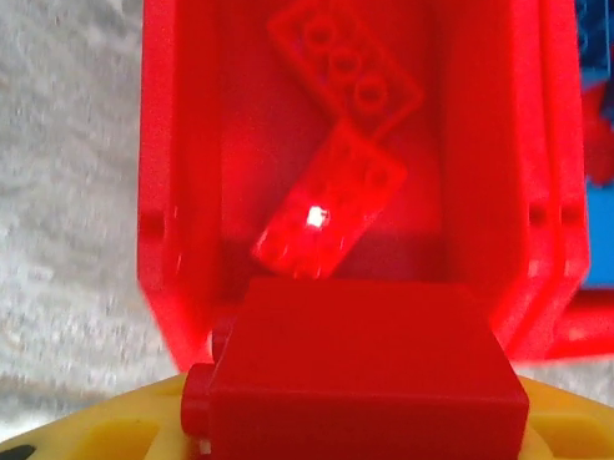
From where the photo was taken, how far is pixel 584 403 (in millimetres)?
70

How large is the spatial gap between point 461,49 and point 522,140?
6.5 cm

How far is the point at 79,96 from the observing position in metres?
0.22

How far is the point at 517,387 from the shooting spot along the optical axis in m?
0.06

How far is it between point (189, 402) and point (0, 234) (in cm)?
18.9

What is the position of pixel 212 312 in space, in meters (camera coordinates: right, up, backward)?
(-0.036, -0.031, -0.190)

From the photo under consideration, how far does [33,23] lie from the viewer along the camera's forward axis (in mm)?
218

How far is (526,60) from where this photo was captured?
145mm

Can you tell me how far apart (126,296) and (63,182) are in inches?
2.22

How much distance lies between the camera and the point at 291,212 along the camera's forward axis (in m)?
0.19

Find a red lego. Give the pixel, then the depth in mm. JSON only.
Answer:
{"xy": [355, 360], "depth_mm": 61}

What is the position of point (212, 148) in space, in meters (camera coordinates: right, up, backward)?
(-0.038, 0.033, -0.198)

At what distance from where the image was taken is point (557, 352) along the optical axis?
182 millimetres

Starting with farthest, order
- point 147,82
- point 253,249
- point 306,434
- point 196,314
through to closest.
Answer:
point 253,249
point 196,314
point 147,82
point 306,434

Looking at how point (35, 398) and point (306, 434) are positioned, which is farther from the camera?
point (35, 398)

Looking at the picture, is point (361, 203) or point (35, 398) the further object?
point (35, 398)

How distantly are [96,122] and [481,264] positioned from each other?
0.565ft

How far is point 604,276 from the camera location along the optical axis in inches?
7.32
